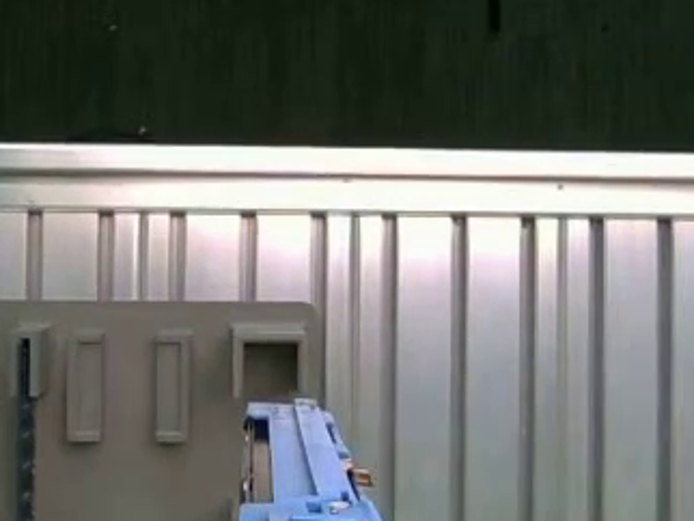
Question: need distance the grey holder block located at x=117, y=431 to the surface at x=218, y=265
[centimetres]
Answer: About 10.5 cm.

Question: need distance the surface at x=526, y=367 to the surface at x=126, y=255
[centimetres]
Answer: About 23.4 cm.

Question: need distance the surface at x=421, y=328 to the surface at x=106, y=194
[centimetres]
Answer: About 19.1 cm.

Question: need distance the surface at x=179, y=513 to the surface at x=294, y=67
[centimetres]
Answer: About 92.0 cm.

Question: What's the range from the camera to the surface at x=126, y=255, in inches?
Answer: Somewhere near 18.2 in.

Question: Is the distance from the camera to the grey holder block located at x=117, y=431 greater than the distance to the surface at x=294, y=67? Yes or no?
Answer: No

